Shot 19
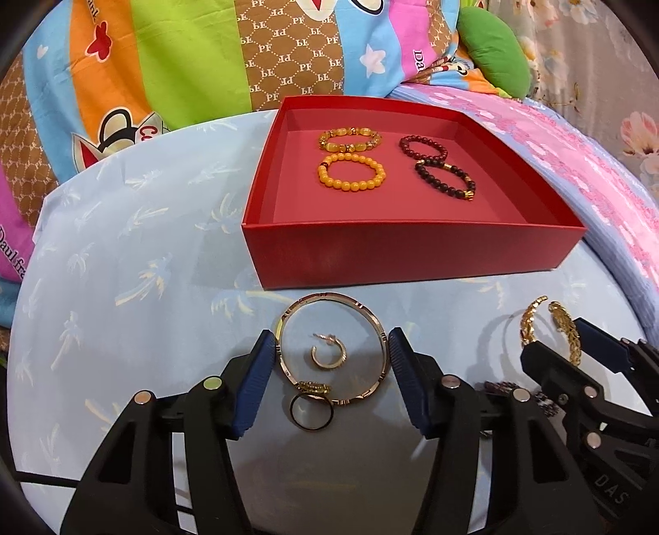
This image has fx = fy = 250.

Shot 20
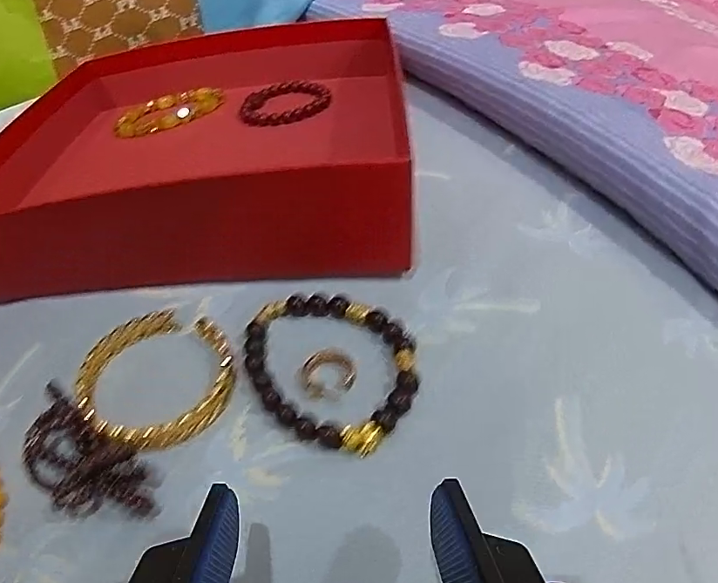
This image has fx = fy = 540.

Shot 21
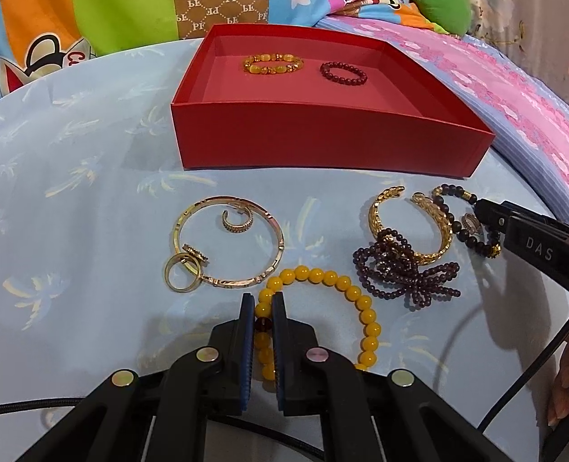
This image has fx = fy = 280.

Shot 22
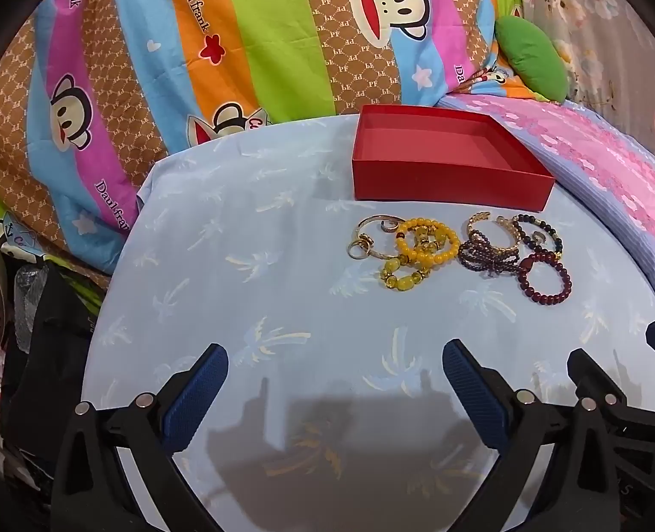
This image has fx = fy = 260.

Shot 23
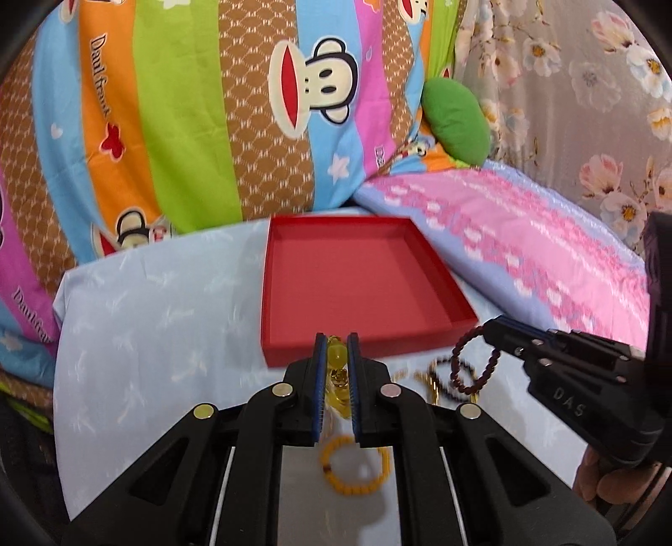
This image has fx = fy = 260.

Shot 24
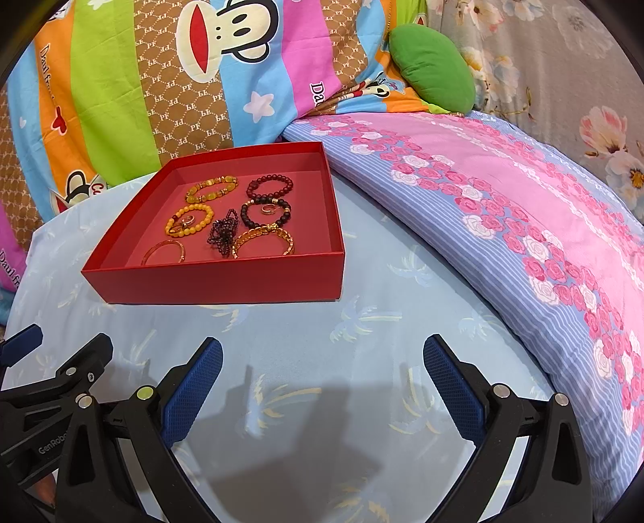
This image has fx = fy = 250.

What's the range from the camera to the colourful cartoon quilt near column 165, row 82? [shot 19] 21.4 centimeters
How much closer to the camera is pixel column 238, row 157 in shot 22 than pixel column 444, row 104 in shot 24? 13.4 centimeters
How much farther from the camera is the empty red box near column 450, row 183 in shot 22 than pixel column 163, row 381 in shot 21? 18.1 centimeters
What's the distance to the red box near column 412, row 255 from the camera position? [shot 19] 12.6 centimeters
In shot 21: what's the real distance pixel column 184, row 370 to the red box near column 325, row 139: 14.7 centimeters
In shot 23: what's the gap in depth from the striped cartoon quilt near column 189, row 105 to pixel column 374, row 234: 15.8 centimeters
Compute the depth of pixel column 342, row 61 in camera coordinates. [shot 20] 37.8 centimeters
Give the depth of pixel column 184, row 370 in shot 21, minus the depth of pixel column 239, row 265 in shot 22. -17.7 centimeters
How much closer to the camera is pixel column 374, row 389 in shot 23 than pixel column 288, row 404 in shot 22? 7.6 centimeters
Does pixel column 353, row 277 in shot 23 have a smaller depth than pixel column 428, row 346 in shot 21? no
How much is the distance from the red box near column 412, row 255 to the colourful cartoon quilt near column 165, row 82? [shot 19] 36.3 centimeters
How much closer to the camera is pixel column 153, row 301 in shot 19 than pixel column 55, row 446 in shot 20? 2.4 centimeters
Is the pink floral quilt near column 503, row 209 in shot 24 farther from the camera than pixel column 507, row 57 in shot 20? no
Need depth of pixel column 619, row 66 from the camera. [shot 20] 30.8 centimeters
